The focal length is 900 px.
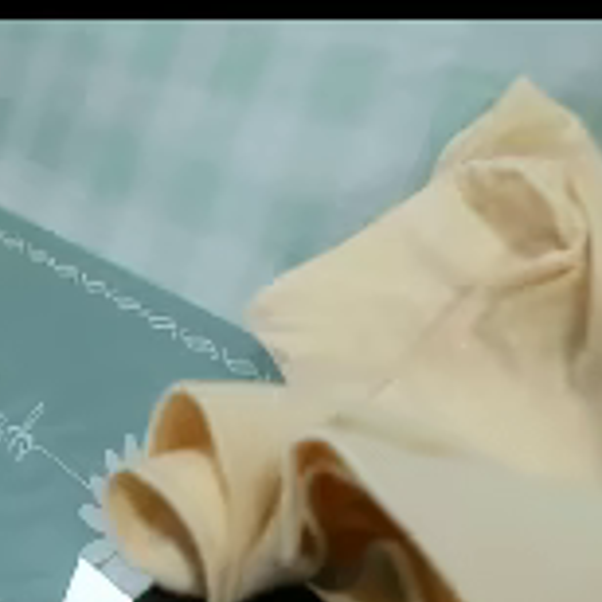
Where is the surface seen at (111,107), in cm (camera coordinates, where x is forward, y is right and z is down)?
(59.0, -12.3, -12.6)

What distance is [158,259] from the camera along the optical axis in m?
0.536

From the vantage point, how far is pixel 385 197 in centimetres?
44.4

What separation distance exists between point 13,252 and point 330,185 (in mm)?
275

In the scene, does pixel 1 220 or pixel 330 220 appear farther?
pixel 1 220

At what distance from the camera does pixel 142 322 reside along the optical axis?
0.533 metres

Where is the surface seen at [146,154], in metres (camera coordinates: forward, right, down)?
(0.560, -0.096, -0.091)

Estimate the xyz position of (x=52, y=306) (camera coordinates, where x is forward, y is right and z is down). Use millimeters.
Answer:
(592, -166, 3)

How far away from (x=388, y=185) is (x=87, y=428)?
0.243m

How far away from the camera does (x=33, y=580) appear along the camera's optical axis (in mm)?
559

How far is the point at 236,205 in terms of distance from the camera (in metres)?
0.506

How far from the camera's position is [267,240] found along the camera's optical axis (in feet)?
1.595

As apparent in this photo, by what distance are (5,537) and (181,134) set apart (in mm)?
292

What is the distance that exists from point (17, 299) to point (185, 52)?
20.6cm

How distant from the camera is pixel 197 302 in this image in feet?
1.670

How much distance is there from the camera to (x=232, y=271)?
49.7 cm

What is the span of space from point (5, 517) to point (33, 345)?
0.393 feet

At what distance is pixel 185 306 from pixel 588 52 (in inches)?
9.47

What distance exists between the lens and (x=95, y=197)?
584mm

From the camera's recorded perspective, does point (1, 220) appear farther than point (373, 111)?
Yes
